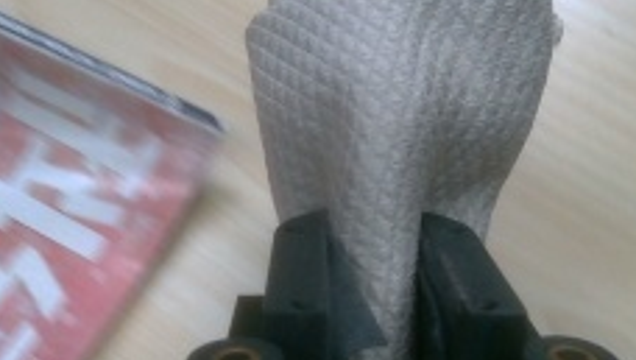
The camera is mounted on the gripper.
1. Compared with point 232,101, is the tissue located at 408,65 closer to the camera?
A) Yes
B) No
A)
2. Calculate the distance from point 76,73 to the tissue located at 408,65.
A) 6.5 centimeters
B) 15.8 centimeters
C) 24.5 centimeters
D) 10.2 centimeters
D)
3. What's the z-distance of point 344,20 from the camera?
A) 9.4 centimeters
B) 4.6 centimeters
A)
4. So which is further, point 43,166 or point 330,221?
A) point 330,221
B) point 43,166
B)
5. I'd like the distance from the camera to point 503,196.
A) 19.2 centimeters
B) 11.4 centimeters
A)
